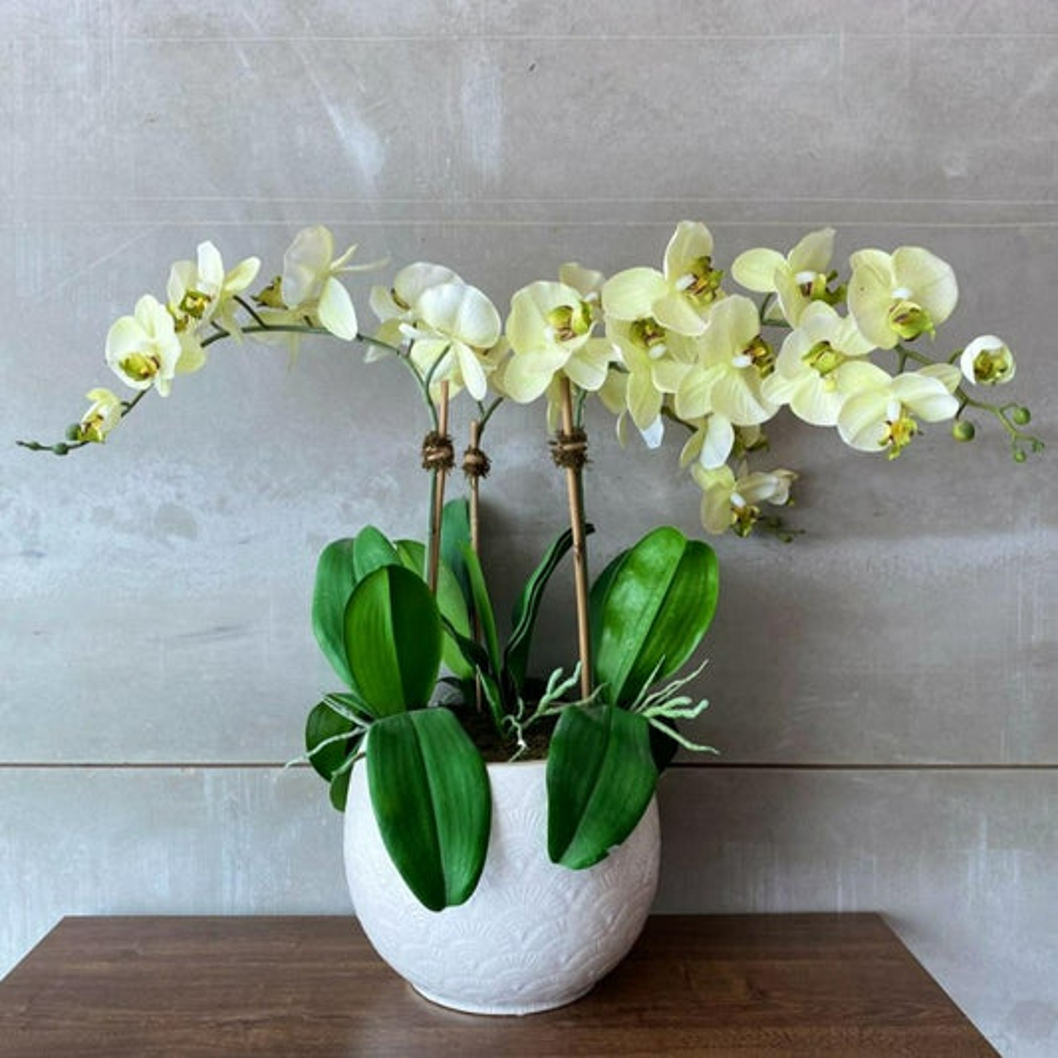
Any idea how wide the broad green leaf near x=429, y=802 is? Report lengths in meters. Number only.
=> 0.082
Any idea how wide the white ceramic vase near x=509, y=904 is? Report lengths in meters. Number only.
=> 0.218
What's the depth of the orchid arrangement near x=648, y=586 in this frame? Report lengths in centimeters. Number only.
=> 138.0
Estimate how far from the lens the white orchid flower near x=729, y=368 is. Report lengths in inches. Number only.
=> 52.9
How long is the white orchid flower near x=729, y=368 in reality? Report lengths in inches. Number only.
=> 3.6
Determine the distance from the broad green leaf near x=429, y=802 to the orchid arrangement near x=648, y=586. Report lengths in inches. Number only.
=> 10.1
